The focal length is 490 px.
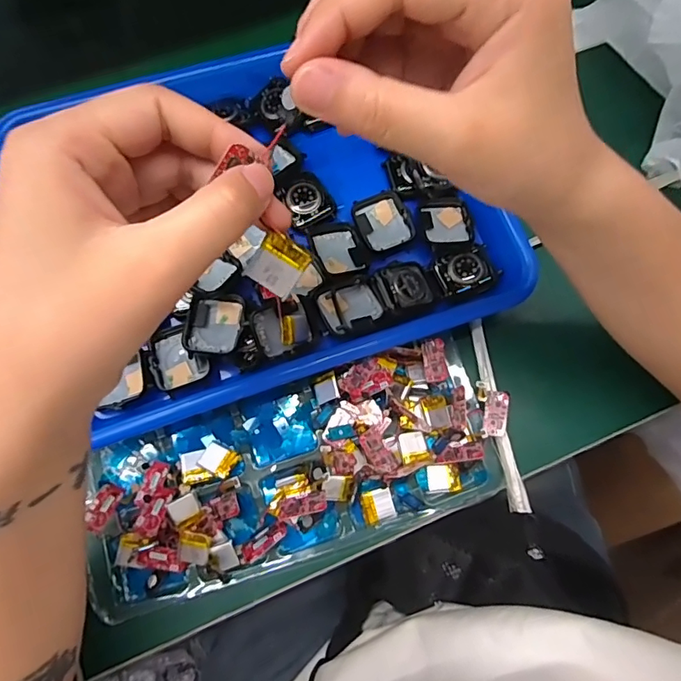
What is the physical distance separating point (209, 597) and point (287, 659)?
20.8 centimetres

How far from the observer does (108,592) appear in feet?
0.969

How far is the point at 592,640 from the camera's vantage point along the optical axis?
0.256 metres

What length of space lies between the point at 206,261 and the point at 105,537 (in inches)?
9.15

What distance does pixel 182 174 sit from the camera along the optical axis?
0.175 metres

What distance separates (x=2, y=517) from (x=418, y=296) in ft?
0.822

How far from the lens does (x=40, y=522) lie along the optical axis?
178 mm

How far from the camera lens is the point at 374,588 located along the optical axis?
430 millimetres

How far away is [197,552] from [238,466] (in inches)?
2.16

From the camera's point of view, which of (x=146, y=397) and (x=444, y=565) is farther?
(x=444, y=565)

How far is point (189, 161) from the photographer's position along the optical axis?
0.174 meters

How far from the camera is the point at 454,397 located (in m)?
0.324

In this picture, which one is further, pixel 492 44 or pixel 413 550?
pixel 413 550

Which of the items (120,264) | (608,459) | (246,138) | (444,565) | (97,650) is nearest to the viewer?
(120,264)

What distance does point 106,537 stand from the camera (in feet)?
0.988

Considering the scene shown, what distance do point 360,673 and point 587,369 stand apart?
0.280m

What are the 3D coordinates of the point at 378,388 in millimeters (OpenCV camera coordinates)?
(24, 30, 314)

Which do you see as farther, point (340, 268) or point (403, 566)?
point (403, 566)

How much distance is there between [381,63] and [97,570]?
0.312 metres

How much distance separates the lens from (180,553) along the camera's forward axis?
11.73 inches

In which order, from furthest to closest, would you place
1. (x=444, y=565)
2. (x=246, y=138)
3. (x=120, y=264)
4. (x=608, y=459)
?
(x=608, y=459), (x=444, y=565), (x=246, y=138), (x=120, y=264)

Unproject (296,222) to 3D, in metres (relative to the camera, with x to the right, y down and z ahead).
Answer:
(-0.030, -0.082, 0.344)

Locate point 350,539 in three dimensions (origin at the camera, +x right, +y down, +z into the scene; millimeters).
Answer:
(6, 124, 308)
